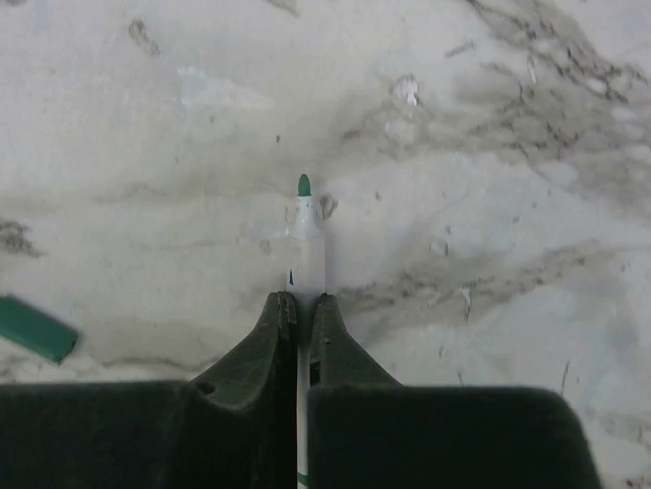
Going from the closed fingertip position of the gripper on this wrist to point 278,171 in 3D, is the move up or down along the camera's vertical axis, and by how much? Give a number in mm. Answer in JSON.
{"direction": "up", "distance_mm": 44}

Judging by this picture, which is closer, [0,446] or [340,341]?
[0,446]

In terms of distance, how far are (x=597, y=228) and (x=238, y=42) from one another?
135 millimetres

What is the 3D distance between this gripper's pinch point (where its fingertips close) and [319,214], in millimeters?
30

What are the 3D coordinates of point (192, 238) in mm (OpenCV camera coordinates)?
(-46, -2, 153)

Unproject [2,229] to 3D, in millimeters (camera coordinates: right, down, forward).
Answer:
(-113, -5, 153)

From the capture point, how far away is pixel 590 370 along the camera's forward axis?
0.535ft

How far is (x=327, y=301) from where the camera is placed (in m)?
0.132

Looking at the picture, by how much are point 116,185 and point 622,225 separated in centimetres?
17.4

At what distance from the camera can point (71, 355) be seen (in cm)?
16.4

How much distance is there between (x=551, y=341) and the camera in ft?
0.527

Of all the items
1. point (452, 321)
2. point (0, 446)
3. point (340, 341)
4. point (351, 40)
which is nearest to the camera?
point (0, 446)

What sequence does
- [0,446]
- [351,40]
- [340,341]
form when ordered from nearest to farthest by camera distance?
[0,446]
[340,341]
[351,40]

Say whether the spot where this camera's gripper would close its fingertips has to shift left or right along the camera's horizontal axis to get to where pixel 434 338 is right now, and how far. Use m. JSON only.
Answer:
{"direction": "right", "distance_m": 0.045}

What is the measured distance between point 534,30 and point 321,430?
14.9 cm

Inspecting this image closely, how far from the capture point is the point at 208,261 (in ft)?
0.509

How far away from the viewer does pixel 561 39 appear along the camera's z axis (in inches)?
5.45

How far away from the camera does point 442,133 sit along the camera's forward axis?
0.145 metres

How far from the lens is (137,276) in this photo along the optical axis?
0.157 meters

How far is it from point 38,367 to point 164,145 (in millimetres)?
98

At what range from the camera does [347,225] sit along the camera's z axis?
152 millimetres

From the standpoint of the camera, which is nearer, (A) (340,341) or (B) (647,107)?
(A) (340,341)

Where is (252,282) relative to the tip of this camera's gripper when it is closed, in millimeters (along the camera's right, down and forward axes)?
(-20, -6, 8)

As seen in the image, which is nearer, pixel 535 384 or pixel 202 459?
pixel 202 459

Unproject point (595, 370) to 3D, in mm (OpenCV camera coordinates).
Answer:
(101, 47, 163)

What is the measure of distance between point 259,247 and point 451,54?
0.290ft

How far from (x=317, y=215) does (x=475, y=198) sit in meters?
0.054
